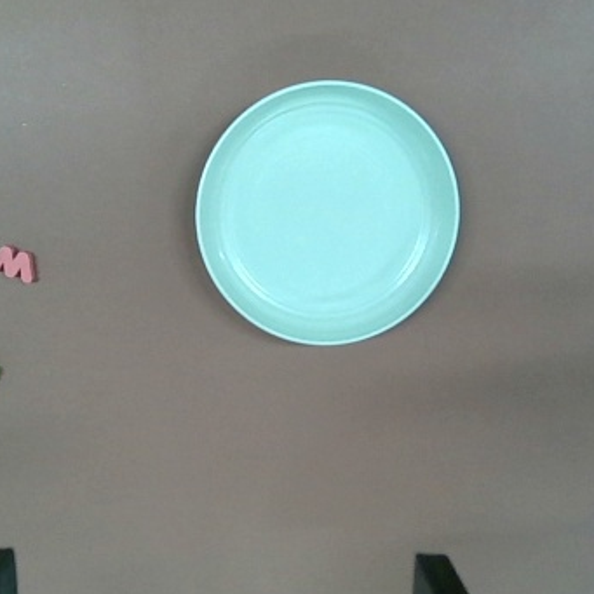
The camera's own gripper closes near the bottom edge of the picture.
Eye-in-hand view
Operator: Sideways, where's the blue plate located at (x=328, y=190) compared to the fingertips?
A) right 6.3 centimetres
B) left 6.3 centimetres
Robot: A
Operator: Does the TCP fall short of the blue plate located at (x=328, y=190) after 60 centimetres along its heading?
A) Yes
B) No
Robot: B
